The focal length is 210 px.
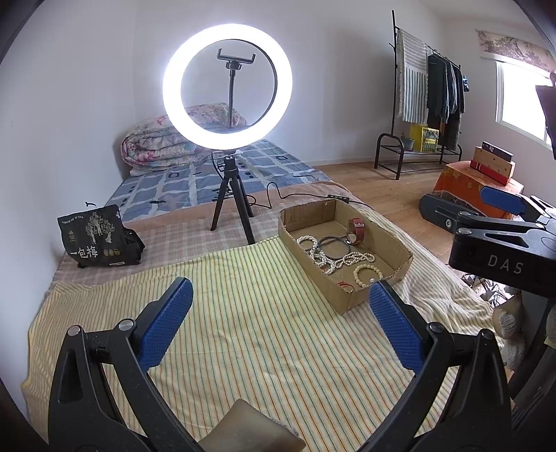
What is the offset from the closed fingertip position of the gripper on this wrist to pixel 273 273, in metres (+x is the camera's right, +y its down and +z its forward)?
(-0.010, 0.069, 0.266)

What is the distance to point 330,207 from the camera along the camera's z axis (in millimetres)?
526

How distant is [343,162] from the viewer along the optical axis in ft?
6.831

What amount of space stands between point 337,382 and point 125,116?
63.39 inches

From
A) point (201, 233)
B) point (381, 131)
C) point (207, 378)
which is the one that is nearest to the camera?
point (207, 378)

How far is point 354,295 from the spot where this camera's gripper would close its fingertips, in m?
0.199

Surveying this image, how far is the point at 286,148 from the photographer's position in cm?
182.4

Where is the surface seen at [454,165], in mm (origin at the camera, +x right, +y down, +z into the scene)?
(1403, -425, 1250)

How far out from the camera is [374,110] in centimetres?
186.4

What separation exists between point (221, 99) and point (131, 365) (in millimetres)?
1735

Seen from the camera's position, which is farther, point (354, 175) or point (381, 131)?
point (381, 131)

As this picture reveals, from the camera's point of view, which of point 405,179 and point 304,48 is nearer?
point 304,48

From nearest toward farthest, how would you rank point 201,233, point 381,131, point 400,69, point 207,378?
1. point 207,378
2. point 201,233
3. point 400,69
4. point 381,131

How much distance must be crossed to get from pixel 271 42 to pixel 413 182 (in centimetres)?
187.6

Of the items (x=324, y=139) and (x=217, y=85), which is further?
(x=324, y=139)

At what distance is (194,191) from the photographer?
0.790 meters

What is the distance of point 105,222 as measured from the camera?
1.167ft

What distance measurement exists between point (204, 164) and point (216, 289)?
878 millimetres

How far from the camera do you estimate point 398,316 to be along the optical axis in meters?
0.070

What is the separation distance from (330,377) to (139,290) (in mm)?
373

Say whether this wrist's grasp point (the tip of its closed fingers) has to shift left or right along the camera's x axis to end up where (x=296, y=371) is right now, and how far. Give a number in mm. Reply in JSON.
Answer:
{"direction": "right", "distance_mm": 24}

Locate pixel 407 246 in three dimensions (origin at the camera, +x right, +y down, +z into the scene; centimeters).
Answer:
(30.7, 6.6, 44.3)

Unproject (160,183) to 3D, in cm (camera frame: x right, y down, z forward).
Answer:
(-56.1, -16.8, 89.1)

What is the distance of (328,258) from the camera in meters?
0.421

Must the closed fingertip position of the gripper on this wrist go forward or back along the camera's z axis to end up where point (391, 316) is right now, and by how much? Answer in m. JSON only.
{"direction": "back", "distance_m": 0.056}

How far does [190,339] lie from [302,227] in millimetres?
353

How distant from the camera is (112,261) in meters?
0.384
